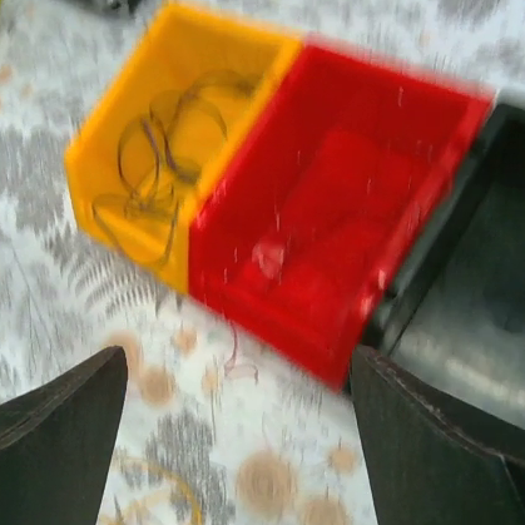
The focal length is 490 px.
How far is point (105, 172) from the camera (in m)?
0.375
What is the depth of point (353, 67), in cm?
29.2
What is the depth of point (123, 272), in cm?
40.0
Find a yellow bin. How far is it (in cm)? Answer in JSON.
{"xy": [148, 157], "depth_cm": 39.7}
